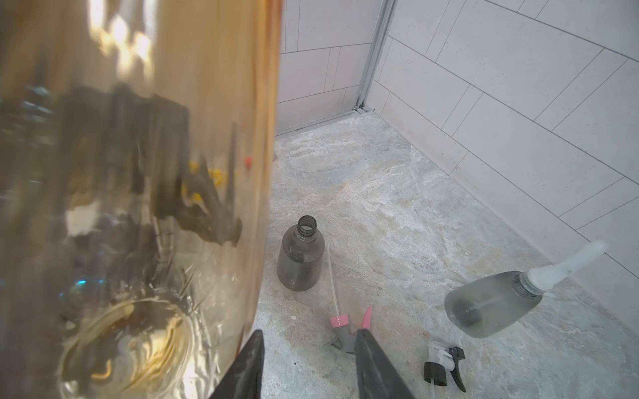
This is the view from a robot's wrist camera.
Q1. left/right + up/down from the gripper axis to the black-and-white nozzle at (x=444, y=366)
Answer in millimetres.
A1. To line the gripper up with the black-and-white nozzle at (x=444, y=366) in its own frame, it should move 226 millimetres to the right and 297 millimetres down.

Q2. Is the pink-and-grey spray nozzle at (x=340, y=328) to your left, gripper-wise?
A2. no

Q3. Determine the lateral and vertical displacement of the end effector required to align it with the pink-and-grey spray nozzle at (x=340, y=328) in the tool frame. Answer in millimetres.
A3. Shift 50 millimetres to the right and 242 millimetres down.

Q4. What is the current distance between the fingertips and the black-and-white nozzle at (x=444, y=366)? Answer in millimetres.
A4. That's about 409 millimetres.

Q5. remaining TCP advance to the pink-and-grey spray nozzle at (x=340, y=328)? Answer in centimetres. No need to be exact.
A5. That'd be 19 centimetres.

